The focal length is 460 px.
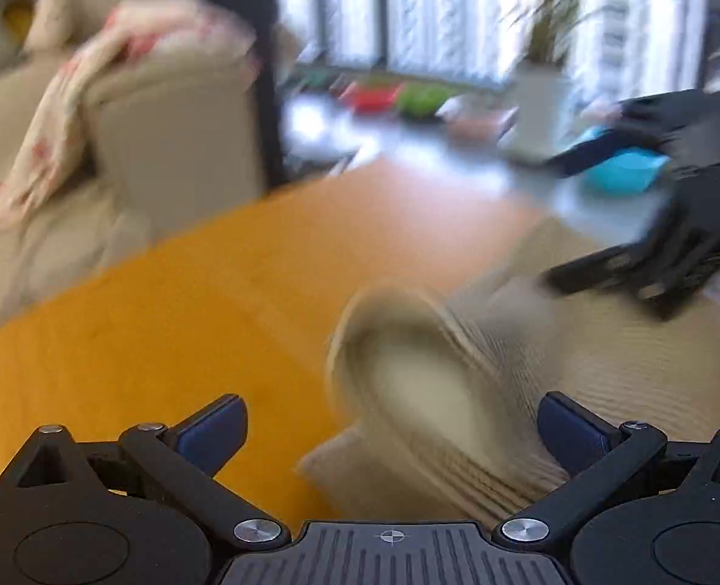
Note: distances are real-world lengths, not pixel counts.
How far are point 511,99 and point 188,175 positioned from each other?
5.042ft

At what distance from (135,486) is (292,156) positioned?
1.540 meters

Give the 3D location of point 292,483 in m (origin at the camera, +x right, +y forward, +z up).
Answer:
(-0.033, 0.201, -0.090)

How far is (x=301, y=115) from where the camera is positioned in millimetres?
2664

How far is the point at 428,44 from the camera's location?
2489mm

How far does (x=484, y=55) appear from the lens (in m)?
2.258

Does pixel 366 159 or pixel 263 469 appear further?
pixel 366 159

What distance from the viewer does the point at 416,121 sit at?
7.714ft

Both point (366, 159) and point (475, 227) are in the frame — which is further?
point (366, 159)

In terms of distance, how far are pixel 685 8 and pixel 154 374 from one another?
214.4 centimetres

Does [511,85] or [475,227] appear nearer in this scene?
[475,227]

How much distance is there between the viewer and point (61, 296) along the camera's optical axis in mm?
329

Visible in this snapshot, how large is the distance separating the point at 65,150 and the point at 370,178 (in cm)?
56.1

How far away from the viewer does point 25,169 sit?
2.096ft

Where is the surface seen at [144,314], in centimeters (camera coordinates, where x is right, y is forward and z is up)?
(-15.8, 30.7, -1.6)

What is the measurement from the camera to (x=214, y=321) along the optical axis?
0.977ft

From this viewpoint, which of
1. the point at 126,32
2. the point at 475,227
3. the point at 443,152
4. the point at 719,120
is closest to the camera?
the point at 719,120

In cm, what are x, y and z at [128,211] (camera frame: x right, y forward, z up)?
(-35.1, 61.5, 12.0)

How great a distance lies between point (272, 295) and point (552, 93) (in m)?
1.718

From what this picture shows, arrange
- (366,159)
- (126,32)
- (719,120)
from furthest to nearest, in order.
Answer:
(126,32), (366,159), (719,120)

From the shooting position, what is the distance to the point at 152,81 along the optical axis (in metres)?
0.546

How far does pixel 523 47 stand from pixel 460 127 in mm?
531

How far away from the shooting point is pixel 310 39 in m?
3.190
